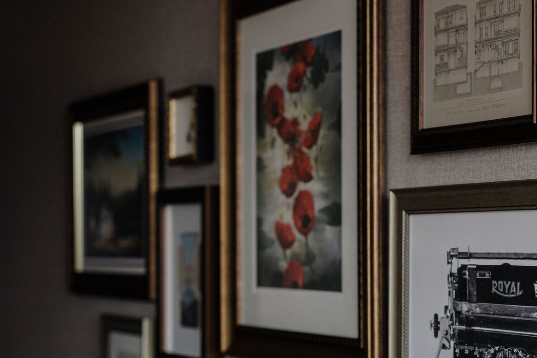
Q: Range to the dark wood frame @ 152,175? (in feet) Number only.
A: 8.3
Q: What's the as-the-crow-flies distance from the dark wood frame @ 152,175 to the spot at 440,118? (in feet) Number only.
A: 2.9
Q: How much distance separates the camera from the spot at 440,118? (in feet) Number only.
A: 6.1
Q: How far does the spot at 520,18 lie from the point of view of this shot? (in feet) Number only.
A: 5.8
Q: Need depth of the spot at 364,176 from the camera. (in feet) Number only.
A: 6.5
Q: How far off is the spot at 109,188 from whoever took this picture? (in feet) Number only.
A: 8.8
